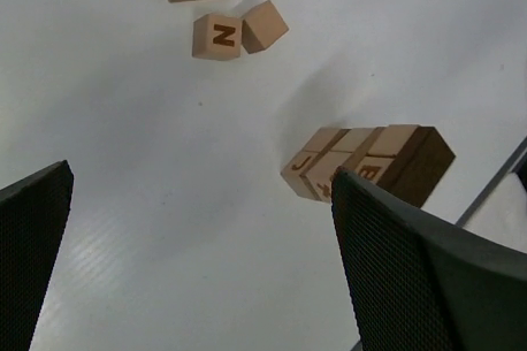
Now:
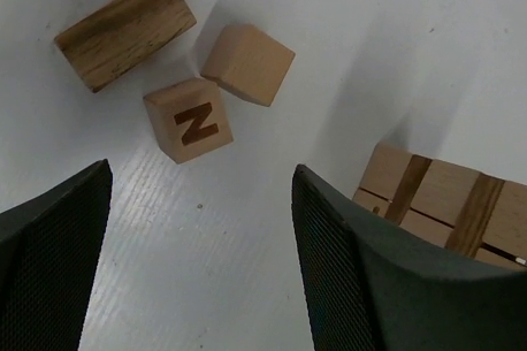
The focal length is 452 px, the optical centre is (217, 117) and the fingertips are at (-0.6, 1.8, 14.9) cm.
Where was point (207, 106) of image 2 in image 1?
[233, 29]
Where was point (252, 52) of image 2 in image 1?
[267, 15]
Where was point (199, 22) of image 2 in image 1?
out of view
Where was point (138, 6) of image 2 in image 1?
out of view
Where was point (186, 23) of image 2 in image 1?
out of view
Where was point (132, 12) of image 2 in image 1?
out of view
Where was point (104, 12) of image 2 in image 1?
out of view
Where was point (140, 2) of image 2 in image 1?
out of view
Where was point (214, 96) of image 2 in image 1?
[238, 26]
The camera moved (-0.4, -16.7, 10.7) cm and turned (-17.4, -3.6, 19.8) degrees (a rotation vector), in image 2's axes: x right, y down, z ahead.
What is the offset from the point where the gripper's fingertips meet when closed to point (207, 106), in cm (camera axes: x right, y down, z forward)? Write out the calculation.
Same point in image 1: (233, 29)
Lens distortion: small
Without the rotation = (233, 29) rotated by (17.4, 3.6, -19.8) degrees = (205, -131)
Parallax in y = -131 - 106 = -237 px
Pixels from centre = -131 - 117 = -248 px
Depth = (focal length × move down - pixels from centre × move ahead) / parallax = (452 × (-16.7) - (-248) × 10.7) / (-237) = (-7548.4 - (-2653.6)) / (-237) = -4894.8 / (-237) = 20.7 cm
Right of the camera = (x - centre x) × depth / focal length = (207 - 217) × 20.7 / 452 = -0.5 cm
Down from the camera = (y - centre y) × depth / focal length = (106 - 117) × 20.7 / 452 = -0.5 cm
From the fingertips = (right, down, depth) - fingertips = (-0.5, -0.5, 20.7) - (-0.6, 1.8, 14.9) = (0.1, -2.3, 5.8) cm
Would closing now pinch that exact spot? no
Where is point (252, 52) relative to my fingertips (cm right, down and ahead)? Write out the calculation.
Same point in image 1: (267, 15)
Lens distortion: small
Without the rotation = (267, 15) rotated by (17.4, 3.6, -19.8) degrees = (235, -162)
Parallax in y = -162 - 52 = -214 px
Pixels from centre = -162 - 117 = -279 px
Depth = (focal length × move down - pixels from centre × move ahead) / parallax = (452 × (-16.7) - (-279) × 10.7) / (-214) = (-7548.4 - (-2985.3)) / (-214) = -4563.1 / (-214) = 21.3 cm
Right of the camera = (x - centre x) × depth / focal length = (252 - 217) × 21.3 / 452 = 1.6 cm
Down from the camera = (y - centre y) × depth / focal length = (52 - 117) × 21.3 / 452 = -3.1 cm
From the fingertips = (right, down, depth) - fingertips = (1.6, -3.1, 21.3) - (-0.6, 1.8, 14.9) = (2.2, -4.9, 6.4) cm
Would closing now pinch that exact spot? no
